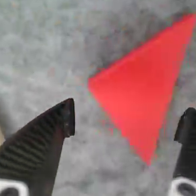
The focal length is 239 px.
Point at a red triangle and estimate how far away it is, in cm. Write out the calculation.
Position in the image: (143, 80)
Edges: (106, 68), (172, 89)
Apparent size = sqrt((172 - 106)**2 + (89 - 68)**2) = 69 px
Physical size ~ 3.9 cm
Depth = focal length * physical size / apparent size = 239 * 3.9 / 69 = 13.5 cm
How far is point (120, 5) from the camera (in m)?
0.128
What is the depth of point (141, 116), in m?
0.142
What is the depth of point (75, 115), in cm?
15.1
